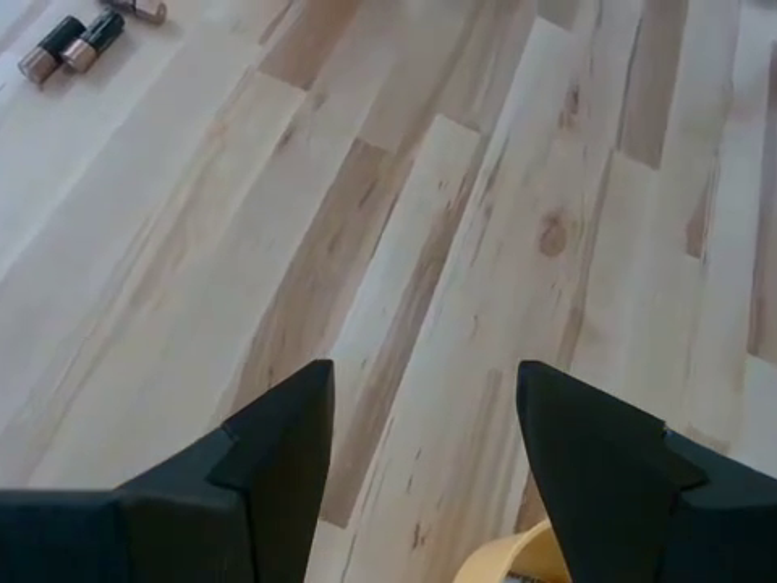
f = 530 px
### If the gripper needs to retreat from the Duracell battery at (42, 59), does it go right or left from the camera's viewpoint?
right

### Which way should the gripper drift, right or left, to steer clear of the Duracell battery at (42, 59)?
right

